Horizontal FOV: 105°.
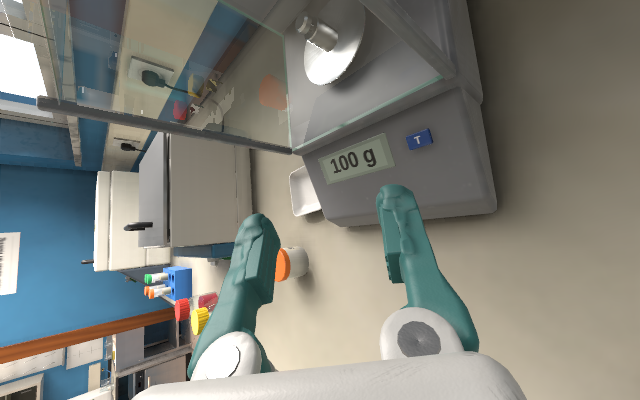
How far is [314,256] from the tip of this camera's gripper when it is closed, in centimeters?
30.8

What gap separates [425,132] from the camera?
0.22m

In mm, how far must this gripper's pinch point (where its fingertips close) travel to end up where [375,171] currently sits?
163

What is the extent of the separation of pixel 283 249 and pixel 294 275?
0.156 ft

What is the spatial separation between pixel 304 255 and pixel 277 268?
5.0cm

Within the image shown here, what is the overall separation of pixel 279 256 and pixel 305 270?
54mm

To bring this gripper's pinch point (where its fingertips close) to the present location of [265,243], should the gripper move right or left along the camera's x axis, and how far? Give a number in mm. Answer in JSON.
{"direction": "left", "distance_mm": 27}

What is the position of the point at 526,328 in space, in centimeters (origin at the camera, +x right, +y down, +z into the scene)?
(17.9, 11.1, 21.4)

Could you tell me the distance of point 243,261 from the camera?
3.95 inches

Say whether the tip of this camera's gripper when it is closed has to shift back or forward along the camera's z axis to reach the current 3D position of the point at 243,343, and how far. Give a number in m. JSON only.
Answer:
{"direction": "back", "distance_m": 0.054}

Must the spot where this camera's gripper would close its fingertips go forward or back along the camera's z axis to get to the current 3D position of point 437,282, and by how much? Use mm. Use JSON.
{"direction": "back", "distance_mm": 52}

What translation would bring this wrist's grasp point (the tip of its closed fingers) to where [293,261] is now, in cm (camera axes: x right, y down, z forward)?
(-4.6, 9.2, 28.5)

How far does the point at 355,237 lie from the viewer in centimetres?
35.5

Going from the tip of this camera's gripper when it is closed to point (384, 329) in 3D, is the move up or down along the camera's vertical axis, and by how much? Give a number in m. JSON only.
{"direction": "down", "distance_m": 0.023}

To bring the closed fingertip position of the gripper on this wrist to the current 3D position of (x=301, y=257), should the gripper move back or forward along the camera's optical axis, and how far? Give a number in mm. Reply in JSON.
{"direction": "forward", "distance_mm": 299}

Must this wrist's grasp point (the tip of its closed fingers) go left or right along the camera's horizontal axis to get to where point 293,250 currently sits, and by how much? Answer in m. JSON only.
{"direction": "left", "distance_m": 0.048}

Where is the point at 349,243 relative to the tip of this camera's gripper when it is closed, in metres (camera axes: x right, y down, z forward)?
(0.041, 0.054, 0.240)

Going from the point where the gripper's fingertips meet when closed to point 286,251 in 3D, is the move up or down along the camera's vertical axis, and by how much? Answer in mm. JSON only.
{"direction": "down", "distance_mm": 76}

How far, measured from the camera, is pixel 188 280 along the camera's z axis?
0.90 metres

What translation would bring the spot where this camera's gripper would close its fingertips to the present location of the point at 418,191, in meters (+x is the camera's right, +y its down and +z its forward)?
(0.095, -0.018, 0.123)
